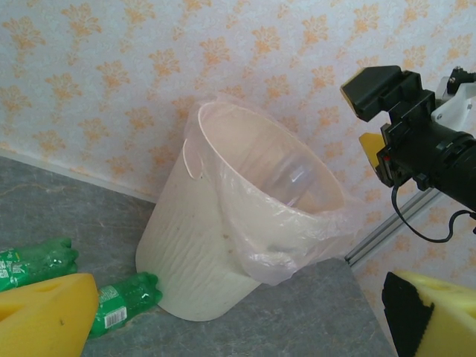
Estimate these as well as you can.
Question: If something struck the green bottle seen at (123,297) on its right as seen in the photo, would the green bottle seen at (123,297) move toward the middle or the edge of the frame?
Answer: the edge

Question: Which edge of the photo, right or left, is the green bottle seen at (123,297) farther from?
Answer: right

